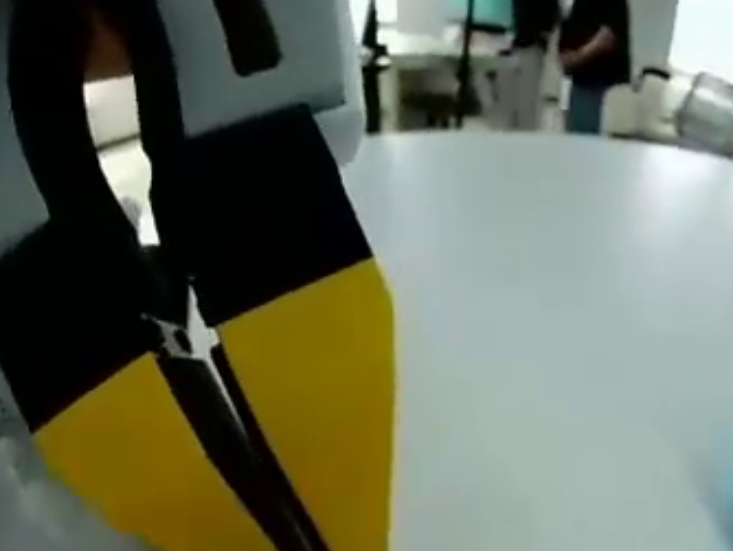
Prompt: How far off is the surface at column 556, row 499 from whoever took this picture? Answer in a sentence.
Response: The range from the camera to the surface at column 556, row 499 is 193 millimetres.

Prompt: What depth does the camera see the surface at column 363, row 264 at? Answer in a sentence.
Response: Judging by eye, the surface at column 363, row 264 is 63 millimetres from the camera.

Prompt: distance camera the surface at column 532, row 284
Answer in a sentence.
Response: The camera sees the surface at column 532, row 284 at a depth of 347 millimetres.

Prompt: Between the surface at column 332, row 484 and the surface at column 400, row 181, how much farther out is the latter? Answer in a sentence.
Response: The depth of the surface at column 400, row 181 exceeds that of the surface at column 332, row 484 by 460 millimetres.

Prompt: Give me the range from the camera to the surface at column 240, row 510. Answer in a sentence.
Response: The distance from the camera to the surface at column 240, row 510 is 56 millimetres.

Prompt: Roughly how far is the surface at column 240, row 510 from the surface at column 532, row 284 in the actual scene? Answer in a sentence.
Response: As the crow flies, the surface at column 240, row 510 to the surface at column 532, row 284 is 327 millimetres.

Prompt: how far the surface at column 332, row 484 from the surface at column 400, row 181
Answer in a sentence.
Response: The actual distance between the surface at column 332, row 484 and the surface at column 400, row 181 is close to 481 millimetres.

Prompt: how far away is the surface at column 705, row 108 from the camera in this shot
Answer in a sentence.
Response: The distance from the camera to the surface at column 705, row 108 is 2071 millimetres.

